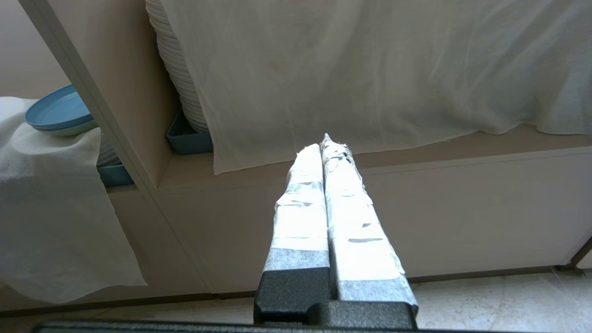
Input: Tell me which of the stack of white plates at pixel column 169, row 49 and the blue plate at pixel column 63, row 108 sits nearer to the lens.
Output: the stack of white plates
